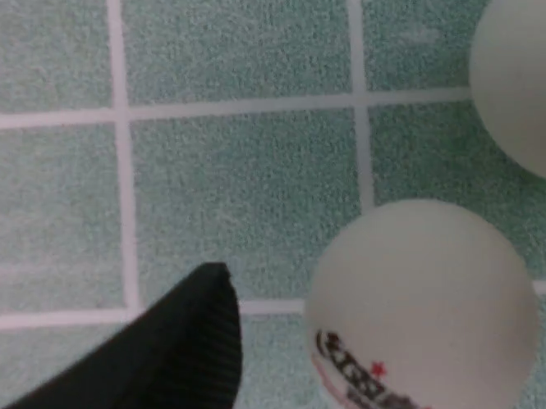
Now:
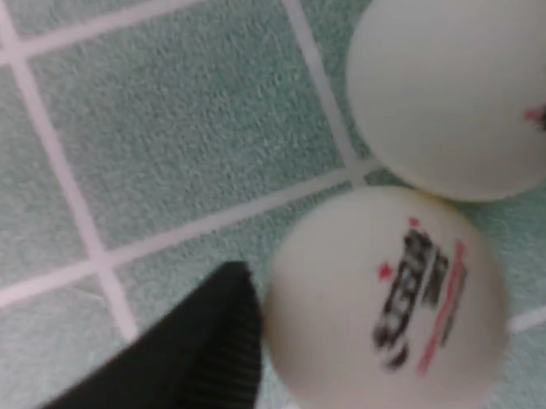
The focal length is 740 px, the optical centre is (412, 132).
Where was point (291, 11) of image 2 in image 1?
out of view
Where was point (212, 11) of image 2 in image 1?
out of view
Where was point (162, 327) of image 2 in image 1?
on the gripper
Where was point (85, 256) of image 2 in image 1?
out of view
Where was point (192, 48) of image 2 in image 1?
out of view
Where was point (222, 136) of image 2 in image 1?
out of view
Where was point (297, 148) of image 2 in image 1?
out of view
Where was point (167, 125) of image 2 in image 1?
out of view
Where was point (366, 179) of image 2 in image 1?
out of view
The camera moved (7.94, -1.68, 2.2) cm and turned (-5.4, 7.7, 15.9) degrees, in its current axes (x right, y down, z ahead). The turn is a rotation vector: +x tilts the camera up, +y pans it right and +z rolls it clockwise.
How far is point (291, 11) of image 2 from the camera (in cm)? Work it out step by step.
In image 1: out of view, so can't triangulate
Depth ~ 13.5 cm
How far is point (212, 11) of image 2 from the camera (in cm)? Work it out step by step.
In image 1: out of view, so can't triangulate
Depth ~ 13.3 cm
